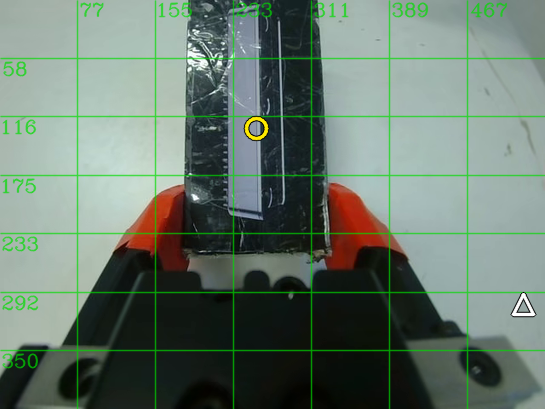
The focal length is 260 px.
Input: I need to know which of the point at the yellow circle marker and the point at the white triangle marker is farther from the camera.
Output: point at the white triangle marker
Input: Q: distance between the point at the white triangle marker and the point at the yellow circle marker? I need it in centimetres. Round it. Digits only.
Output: 17
